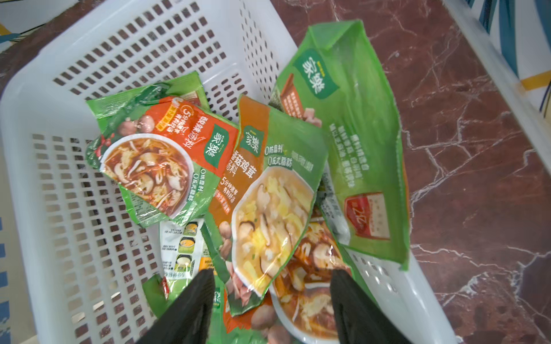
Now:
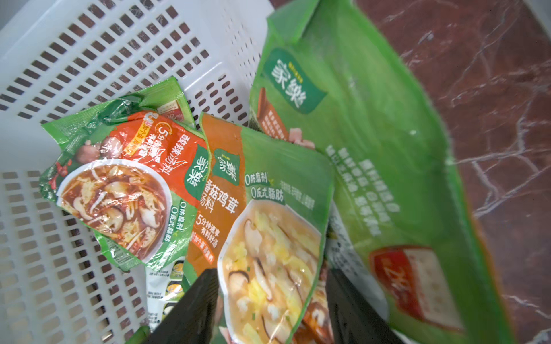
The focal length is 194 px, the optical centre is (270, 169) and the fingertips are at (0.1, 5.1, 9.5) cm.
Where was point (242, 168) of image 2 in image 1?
[264, 141]
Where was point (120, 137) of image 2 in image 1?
[153, 116]
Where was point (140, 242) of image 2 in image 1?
[168, 202]
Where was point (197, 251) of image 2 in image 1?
[217, 204]
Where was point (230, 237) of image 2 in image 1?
[245, 196]
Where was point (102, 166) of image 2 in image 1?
[138, 139]
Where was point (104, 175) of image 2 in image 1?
[139, 146]
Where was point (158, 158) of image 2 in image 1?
[182, 135]
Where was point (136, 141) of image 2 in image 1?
[166, 119]
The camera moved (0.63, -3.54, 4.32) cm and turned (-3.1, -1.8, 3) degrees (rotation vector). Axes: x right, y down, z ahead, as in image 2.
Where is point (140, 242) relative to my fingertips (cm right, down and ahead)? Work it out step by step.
Match in image 1: (168, 202)
Lens distortion: small
Corrected for the turn = (168, 202) rotated by (3.1, 1.8, -3) degrees = (178, 196)
Parallax in y = 196 − 242 = -46 px
Pixels from centre = 196 − 169 = 27 px
Depth = (focal length × move down − pixels from centre × move ahead) / parallax = (194 × (-3.54) − 27 × 4.32) / (-46) = (-686.76 − 116.64) / (-46) = -803.4 / (-46) = 17.5 cm
Right of the camera ≈ -11.8 cm
Down from the camera ≈ 6.2 cm
From the fingertips = (right, down, depth) − fingertips = (-11.8, 6.2, 17.5) − (0.1, 5.1, 9.5) = (-11.9, 1.1, 8.0) cm
Between the fingers? no
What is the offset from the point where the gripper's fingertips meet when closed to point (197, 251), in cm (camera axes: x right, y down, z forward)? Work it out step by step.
Match in image 1: (217, 204)
Lens distortion: small
Corrected for the turn = (217, 204) rotated by (3.1, 1.8, -3) degrees = (226, 196)
Parallax in y = 196 − 251 = -55 px
Pixels from centre = 196 − 169 = 27 px
Depth = (focal length × move down − pixels from centre × move ahead) / parallax = (194 × (-3.54) − 27 × 4.32) / (-55) = (-686.76 − 116.64) / (-55) = -803.4 / (-55) = 14.6 cm
Right of the camera ≈ -5.6 cm
Down from the camera ≈ 5.8 cm
From the fingertips = (right, down, depth) − fingertips = (-5.6, 5.8, 14.6) − (0.1, 5.1, 9.5) = (-5.7, 0.7, 5.1) cm
Between the fingers? no
